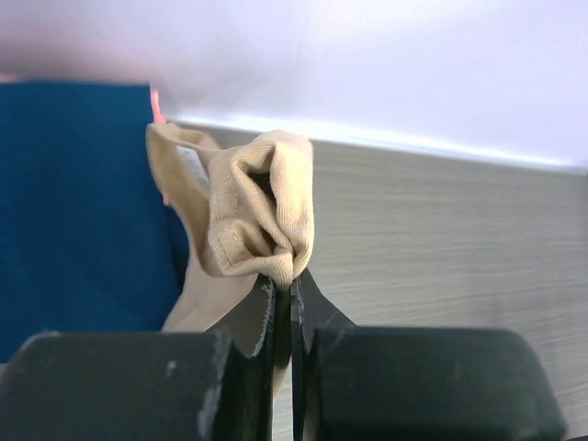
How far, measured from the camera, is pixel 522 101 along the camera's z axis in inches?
18.30

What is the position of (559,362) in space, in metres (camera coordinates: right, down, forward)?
(0.478, 0.252, 0.643)

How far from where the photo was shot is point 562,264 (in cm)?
69.0

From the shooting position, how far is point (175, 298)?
12.71 inches

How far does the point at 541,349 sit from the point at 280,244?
70.3cm

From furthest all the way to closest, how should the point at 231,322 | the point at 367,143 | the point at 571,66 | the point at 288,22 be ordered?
the point at 367,143 → the point at 571,66 → the point at 288,22 → the point at 231,322

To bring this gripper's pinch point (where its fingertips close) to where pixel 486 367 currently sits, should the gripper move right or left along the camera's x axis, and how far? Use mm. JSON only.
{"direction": "right", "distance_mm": 21}

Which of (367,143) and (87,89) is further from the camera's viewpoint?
(367,143)

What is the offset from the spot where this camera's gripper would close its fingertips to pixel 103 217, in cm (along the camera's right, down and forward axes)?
(-16.2, -2.3, 15.9)

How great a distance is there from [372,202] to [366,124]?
11.3 cm

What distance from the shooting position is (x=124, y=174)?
1.054ft

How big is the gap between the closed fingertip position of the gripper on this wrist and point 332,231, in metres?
0.354

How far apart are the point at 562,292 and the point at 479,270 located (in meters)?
0.222

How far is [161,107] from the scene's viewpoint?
0.435 meters

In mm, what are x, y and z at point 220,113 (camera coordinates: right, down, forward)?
(-95, -138, 457)

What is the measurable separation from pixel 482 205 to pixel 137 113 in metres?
0.562

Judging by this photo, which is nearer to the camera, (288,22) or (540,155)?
(288,22)

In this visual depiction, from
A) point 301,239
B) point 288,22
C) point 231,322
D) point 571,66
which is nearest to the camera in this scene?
point 231,322

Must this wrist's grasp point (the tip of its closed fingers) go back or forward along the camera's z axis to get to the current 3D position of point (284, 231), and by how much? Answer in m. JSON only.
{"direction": "back", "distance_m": 0.026}

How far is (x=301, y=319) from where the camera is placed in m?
0.086

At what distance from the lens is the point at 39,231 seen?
11.24 inches

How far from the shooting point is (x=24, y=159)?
11.28 inches

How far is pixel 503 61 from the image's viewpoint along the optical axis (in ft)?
1.221

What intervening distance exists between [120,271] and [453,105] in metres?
0.434

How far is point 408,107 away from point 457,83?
6.9 centimetres

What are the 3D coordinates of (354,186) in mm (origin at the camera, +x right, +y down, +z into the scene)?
(86, -52, 525)
